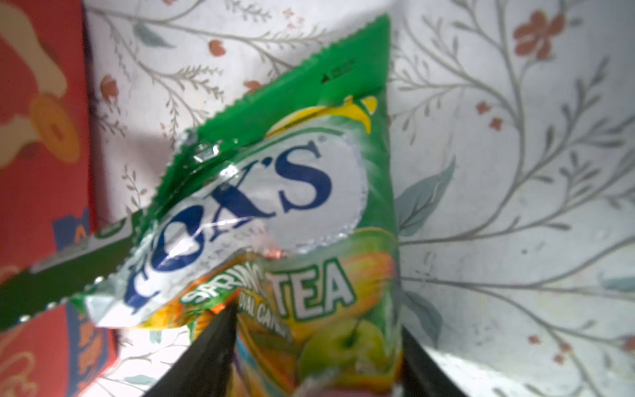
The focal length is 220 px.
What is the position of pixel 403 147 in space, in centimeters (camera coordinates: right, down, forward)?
(3.6, -1.7, 8.3)

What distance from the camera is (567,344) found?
0.270 ft

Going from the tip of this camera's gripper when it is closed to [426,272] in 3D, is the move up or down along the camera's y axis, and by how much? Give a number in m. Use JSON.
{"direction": "up", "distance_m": 0.022}

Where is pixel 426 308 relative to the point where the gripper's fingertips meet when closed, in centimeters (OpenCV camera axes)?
(4.9, -0.7, -0.3)

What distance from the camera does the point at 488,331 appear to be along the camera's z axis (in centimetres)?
8.8

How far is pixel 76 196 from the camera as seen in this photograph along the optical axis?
101 millimetres

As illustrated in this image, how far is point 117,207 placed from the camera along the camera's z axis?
0.12 meters

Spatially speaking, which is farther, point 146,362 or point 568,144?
point 146,362

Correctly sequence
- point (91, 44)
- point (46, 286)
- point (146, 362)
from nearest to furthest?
point (46, 286), point (91, 44), point (146, 362)

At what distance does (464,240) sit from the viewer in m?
0.08

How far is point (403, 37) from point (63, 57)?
0.14m

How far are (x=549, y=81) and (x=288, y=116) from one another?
0.08 metres

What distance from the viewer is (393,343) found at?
6.2cm

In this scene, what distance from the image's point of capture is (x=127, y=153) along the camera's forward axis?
11.2 cm

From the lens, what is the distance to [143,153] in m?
0.11

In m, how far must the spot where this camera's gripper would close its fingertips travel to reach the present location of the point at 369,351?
0.04

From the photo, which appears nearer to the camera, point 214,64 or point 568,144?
point 568,144

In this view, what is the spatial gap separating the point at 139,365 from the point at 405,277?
6.64 inches

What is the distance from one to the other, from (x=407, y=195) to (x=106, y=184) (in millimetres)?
149

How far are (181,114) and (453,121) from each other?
0.366 ft

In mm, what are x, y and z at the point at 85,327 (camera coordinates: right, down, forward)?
(-109, 61, 110)

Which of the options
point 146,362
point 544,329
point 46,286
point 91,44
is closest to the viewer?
point 46,286

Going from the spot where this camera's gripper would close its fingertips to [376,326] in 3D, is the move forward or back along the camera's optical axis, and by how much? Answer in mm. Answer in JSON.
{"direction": "back", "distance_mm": 35}

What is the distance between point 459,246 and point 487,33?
68 mm

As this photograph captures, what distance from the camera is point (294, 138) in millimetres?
68

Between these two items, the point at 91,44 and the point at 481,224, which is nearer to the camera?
the point at 481,224

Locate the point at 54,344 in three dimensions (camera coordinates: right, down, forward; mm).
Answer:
(-109, 60, 95)
